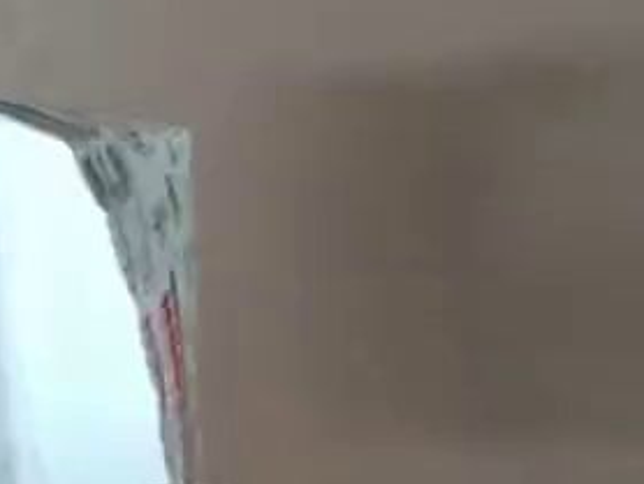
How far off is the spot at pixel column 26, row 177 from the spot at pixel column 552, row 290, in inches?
The distance from the spot at pixel column 552, row 290 to the spot at pixel column 26, row 177 is 8.4 inches.

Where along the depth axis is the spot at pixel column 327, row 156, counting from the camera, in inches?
In this image, the depth of the spot at pixel column 327, row 156 is roughly 12.8 inches.

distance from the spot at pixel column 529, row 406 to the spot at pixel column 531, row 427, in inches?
The distance of the spot at pixel column 529, row 406 from the spot at pixel column 531, row 427 is about 0.3 inches.

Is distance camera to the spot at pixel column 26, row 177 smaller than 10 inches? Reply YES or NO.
YES.

